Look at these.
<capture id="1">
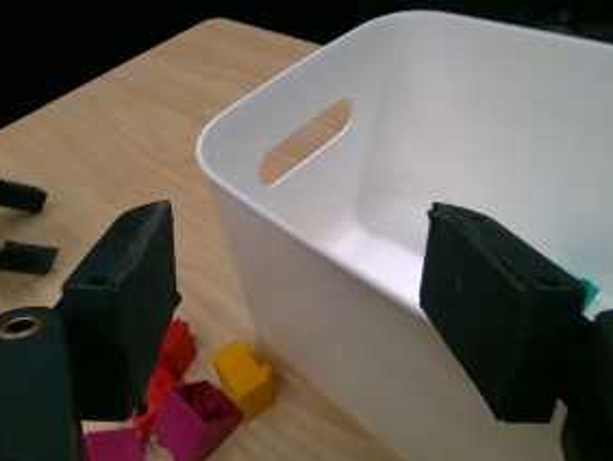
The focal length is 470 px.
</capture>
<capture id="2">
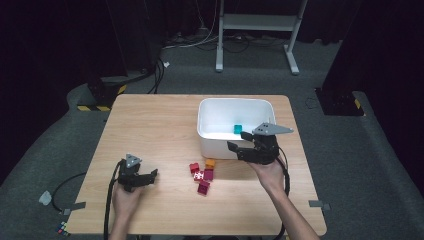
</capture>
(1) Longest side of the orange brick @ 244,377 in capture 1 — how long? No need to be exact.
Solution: Tip to tip, the orange brick @ 244,377 in capture 1 measures about 4 cm.
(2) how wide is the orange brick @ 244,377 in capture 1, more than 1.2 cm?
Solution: yes
